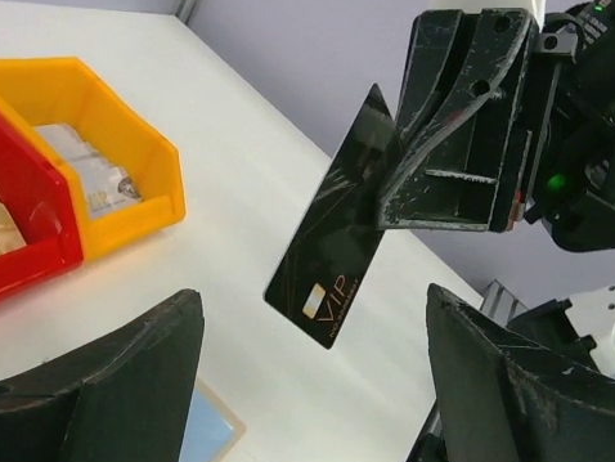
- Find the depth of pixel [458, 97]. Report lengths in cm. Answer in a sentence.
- Pixel [458, 97] has a depth from the camera of 21.5cm.
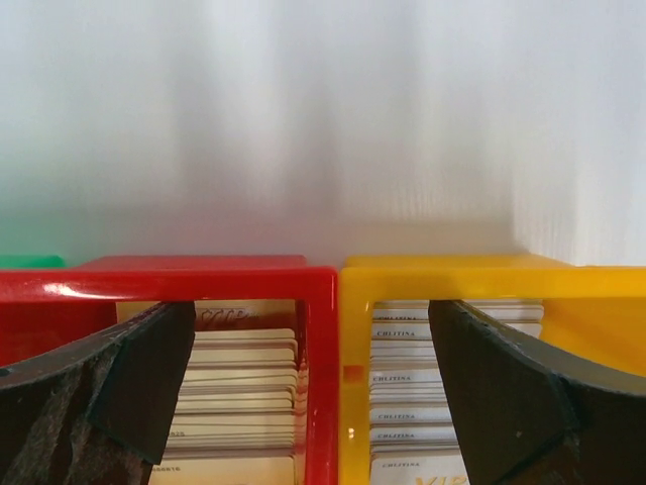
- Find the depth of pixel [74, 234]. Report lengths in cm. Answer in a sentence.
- Pixel [74, 234] has a depth from the camera of 19.8cm.
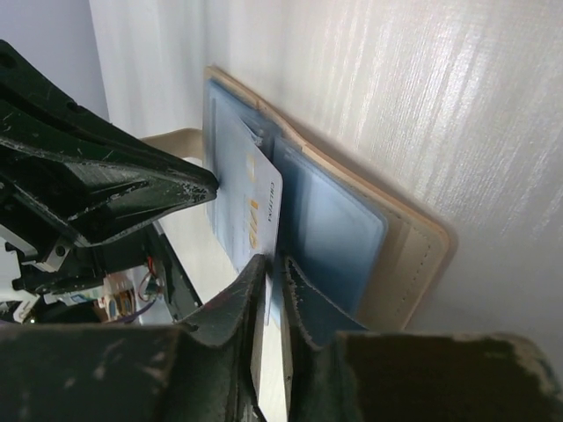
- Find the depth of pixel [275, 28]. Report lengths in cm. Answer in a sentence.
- Pixel [275, 28] has a depth from the camera of 13.2cm.
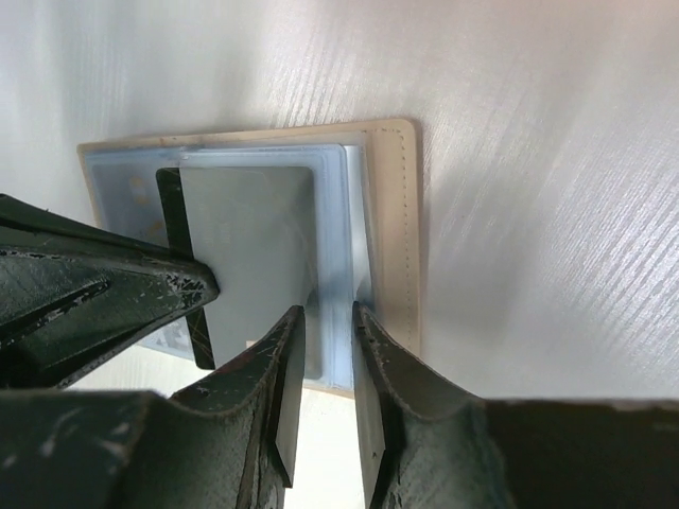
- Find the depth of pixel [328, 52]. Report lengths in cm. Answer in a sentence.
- Pixel [328, 52] has a depth from the camera of 13.3cm.
